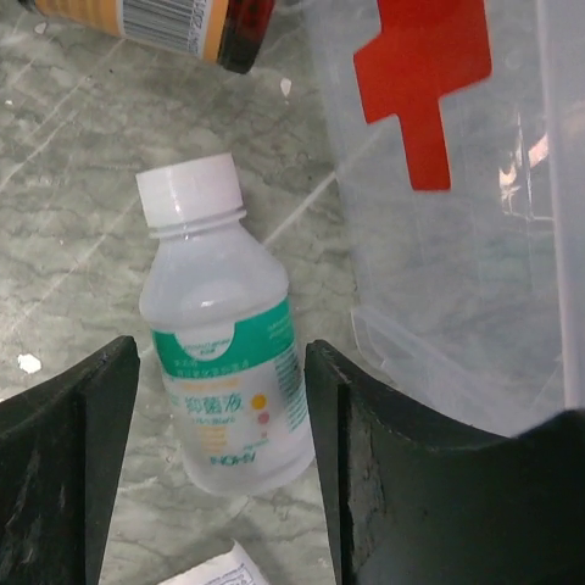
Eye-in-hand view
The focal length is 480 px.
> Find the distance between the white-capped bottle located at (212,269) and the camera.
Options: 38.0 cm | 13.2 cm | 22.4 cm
13.2 cm
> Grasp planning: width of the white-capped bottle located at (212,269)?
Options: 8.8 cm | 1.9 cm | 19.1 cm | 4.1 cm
4.1 cm
